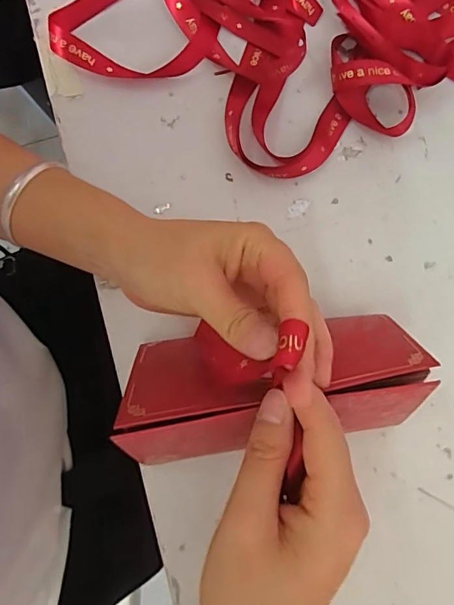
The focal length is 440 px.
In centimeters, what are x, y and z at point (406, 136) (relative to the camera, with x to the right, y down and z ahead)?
(14.2, -13.3, 31.5)

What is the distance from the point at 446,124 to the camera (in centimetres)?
31.6

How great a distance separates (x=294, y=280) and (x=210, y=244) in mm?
44

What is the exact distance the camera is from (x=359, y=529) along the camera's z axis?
0.196 meters

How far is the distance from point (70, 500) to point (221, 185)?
27.7 centimetres

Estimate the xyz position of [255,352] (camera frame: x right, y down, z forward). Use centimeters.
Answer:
(1.4, 1.6, 20.0)

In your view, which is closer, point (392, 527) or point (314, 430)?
point (314, 430)

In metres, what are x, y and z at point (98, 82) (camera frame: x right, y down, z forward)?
(-0.099, -0.175, 0.319)

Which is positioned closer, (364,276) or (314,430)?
(314,430)

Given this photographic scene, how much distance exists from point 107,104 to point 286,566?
30.5 cm

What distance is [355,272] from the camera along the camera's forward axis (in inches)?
12.18

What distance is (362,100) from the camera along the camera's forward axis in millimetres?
304

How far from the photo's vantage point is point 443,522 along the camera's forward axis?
0.305m

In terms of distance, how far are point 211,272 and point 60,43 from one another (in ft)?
0.776

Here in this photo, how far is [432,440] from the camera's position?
0.306 meters

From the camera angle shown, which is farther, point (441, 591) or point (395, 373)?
point (441, 591)

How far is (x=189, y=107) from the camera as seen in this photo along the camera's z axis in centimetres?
32.1

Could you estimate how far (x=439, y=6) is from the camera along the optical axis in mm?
320

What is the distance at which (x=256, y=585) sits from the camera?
199 millimetres

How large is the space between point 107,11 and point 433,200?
30.3cm

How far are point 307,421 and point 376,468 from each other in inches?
4.85
